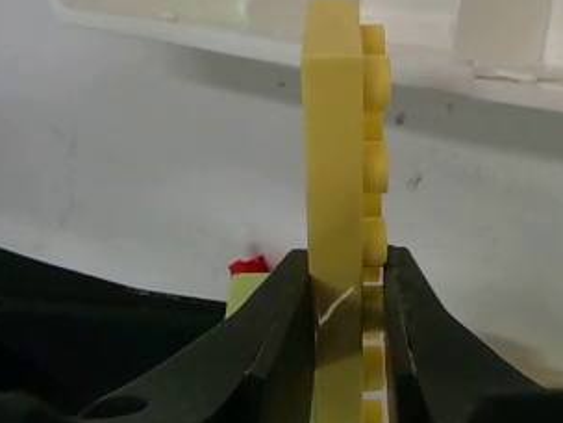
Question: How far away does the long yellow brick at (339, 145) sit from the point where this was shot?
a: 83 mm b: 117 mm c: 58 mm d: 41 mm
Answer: b

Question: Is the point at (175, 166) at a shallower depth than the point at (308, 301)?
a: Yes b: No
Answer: b

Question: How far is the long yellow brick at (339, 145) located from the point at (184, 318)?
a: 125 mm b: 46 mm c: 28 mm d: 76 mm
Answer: d

